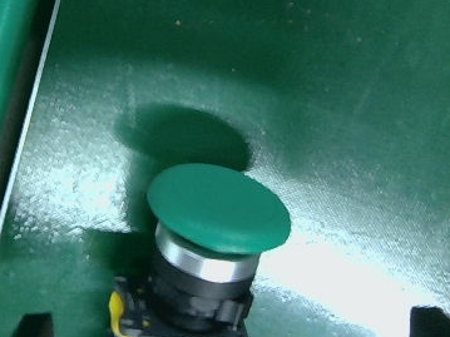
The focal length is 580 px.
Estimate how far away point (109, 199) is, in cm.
16.7
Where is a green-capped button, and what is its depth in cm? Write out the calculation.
Position in the image: (213, 206)
Opposite edges: (157, 177), (283, 241)
Size in the image = sqrt((283 - 157)^2 + (241 - 177)^2) = 141 px
True size ≈ 3.8 cm
Distance = focal length * true size / size in the image = 580 * 3.8 / 141 = 15.6 cm
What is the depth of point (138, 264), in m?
0.174
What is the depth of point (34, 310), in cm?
17.3
